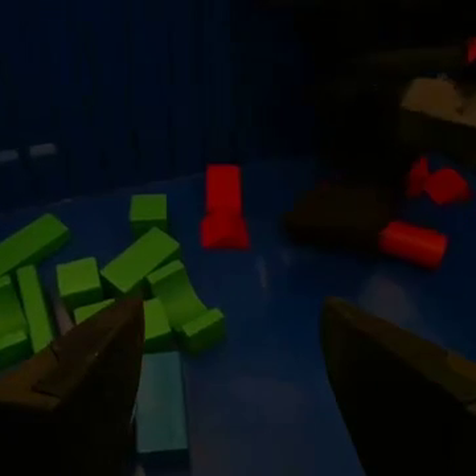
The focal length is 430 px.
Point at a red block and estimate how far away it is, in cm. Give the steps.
Pixel: (447, 187)
Edge pixels: (425, 189), (466, 182)
Apparent span = sqrt((466 - 425)^2 + (189 - 182)^2) = 42 px
Real span ≈ 3.7 cm
Distance from the camera = focal length * real span / apparent span = 430 * 3.7 / 42 = 37.9 cm
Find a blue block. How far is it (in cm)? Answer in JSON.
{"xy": [159, 411], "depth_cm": 24.9}
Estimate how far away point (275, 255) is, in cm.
36.5
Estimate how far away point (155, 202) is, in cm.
36.7
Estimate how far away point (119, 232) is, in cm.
38.8
